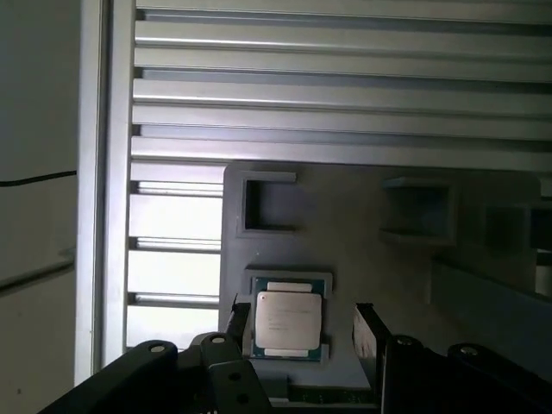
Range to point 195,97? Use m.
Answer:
around 0.235 m
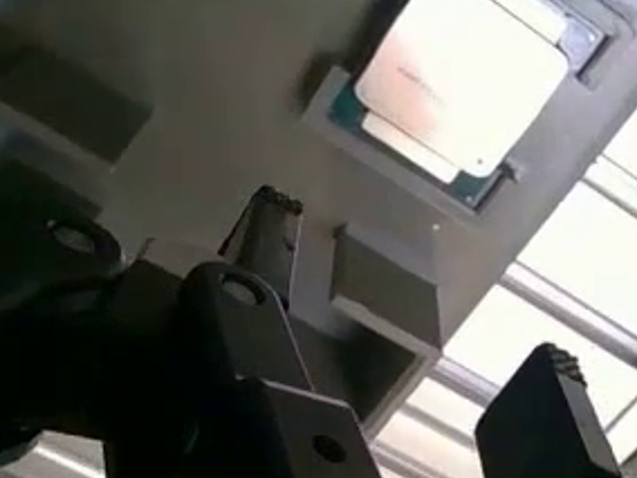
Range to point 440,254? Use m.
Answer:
around 0.257 m
